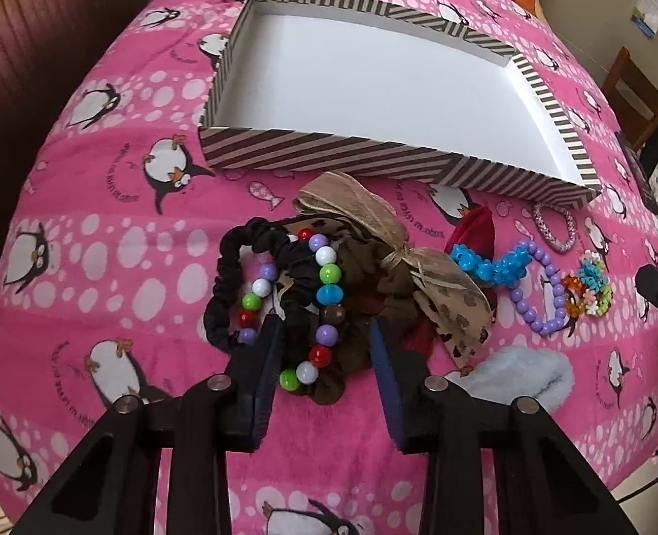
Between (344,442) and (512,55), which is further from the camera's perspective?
(512,55)

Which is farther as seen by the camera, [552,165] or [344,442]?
[552,165]

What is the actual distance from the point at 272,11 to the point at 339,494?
15.92 inches

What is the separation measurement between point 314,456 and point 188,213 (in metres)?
0.147

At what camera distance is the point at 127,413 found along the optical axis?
0.062 m

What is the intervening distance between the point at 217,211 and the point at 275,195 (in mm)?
35

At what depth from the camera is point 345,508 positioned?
0.416 ft

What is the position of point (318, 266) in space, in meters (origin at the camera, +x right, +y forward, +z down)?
(-0.005, 0.139, 0.000)

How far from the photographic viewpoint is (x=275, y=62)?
218 mm

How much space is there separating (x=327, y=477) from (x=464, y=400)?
0.101 metres

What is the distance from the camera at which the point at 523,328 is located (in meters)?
0.181

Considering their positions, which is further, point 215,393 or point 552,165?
point 552,165

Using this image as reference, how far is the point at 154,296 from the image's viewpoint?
0.146 meters

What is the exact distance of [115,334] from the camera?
0.134 meters

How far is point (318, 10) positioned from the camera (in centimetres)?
24.8

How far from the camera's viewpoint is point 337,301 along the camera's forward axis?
0.132 m

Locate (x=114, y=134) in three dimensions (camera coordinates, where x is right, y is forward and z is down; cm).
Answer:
(-15.4, 17.0, -9.3)

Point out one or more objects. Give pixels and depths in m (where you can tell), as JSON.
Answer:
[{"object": "black fabric scrunchie", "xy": [223, 285], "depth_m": 0.148}, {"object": "pink penguin-print blanket", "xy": [126, 223], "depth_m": 0.154}, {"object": "multicoloured round-bead bracelet", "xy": [323, 295]}, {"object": "brown scrunchie", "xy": [355, 361], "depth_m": 0.138}]
